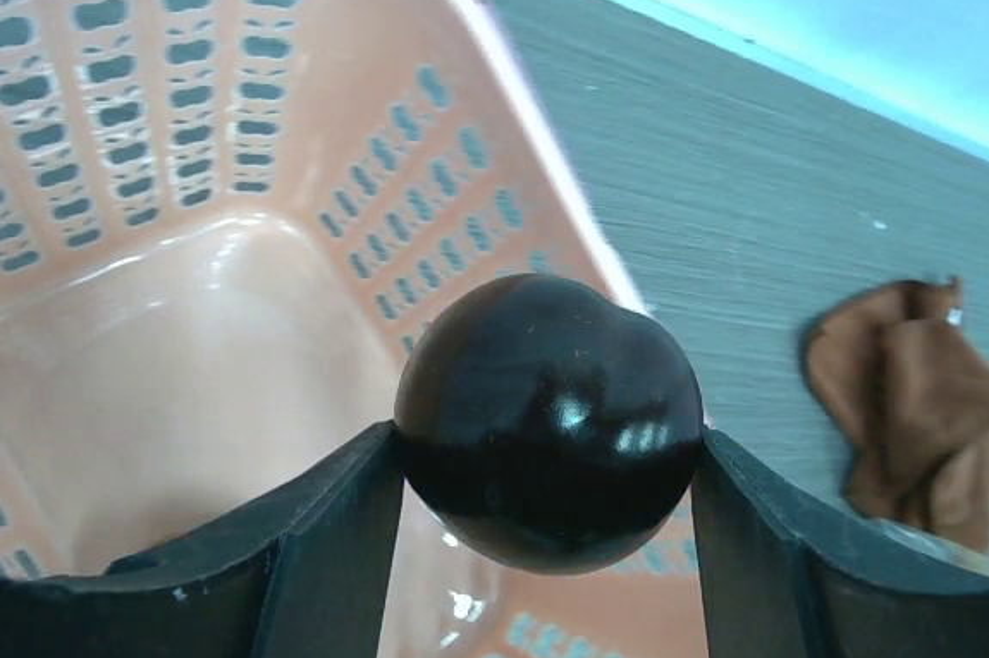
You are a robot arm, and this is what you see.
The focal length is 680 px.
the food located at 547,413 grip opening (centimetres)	5.7
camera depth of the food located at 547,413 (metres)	0.115
